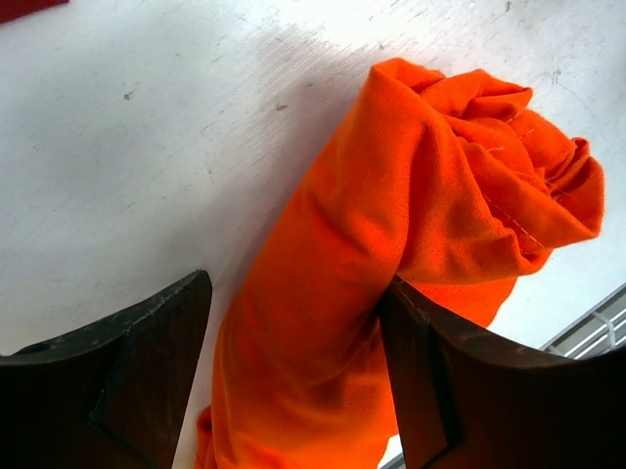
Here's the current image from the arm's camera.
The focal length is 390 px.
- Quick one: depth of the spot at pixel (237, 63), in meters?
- 0.118 meters
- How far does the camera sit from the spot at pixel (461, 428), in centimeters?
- 6.9 centimeters
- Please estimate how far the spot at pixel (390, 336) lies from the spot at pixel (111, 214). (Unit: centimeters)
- 10.0 centimeters
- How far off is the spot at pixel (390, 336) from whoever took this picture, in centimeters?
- 12.5 centimeters
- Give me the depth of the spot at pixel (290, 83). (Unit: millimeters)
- 127 millimeters
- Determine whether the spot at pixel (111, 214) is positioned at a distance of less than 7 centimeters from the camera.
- No
